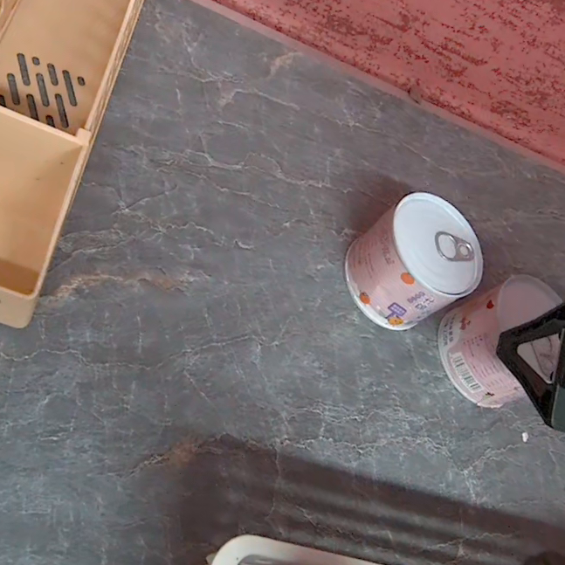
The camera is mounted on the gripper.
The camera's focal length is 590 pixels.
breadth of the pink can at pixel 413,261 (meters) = 0.10
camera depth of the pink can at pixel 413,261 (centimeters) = 39
